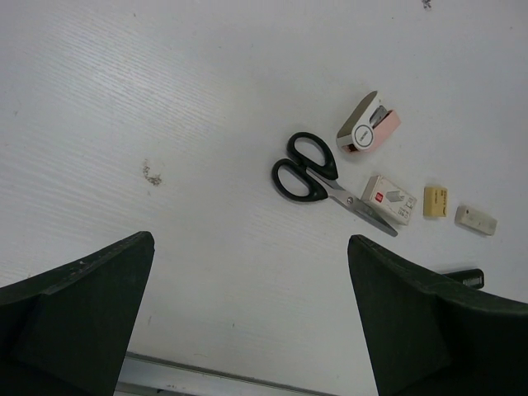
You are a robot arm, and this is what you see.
Which way to the pink stapler at x=371, y=124 from the tool tip, left or right?

right

Report fingertip-to-scissors at x=319, y=177 range. Measure in cm. Roughly is fine.

18

Estimate depth: the pink stapler at x=371, y=124. Measure in cm. Roughly is fine.

31

